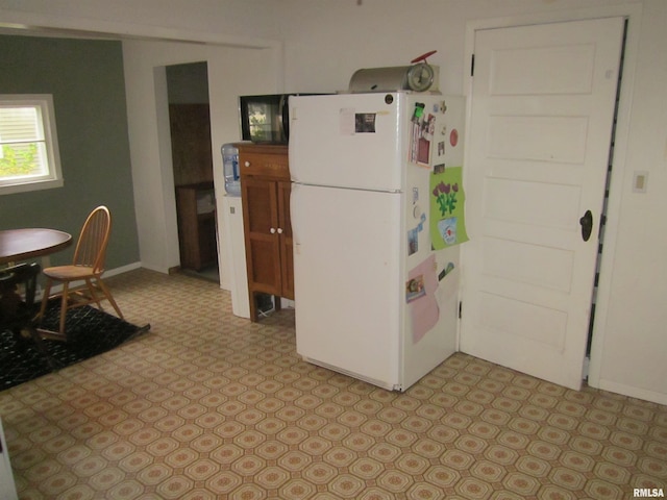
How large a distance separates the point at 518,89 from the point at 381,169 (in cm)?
98

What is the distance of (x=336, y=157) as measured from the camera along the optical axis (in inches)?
118

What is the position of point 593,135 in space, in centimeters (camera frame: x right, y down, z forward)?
(139, -61, 284)

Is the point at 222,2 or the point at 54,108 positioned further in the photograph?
the point at 54,108

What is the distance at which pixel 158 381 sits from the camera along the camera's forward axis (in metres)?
3.37

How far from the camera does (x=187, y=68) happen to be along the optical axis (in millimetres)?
5660

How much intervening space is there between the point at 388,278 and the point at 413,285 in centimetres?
19

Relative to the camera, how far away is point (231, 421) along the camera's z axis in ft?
9.55

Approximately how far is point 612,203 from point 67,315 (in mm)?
4127

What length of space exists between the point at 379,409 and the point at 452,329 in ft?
2.88

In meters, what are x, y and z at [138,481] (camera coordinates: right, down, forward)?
(-0.90, 1.06, 2.45)

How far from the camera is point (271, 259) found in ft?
13.1

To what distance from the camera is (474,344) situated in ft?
11.8

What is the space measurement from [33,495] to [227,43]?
2950 millimetres

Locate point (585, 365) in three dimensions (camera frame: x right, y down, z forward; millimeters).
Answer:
(1500, 686, 3180)

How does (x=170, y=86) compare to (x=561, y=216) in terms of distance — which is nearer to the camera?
(x=561, y=216)

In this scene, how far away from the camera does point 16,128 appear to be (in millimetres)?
4629

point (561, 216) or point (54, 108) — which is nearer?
point (561, 216)

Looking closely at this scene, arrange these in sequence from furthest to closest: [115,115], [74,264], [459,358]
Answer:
[115,115]
[74,264]
[459,358]

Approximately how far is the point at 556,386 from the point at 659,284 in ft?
2.72

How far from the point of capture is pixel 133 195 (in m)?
5.57

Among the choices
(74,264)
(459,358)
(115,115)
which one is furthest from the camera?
(115,115)

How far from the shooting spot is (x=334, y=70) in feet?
12.9
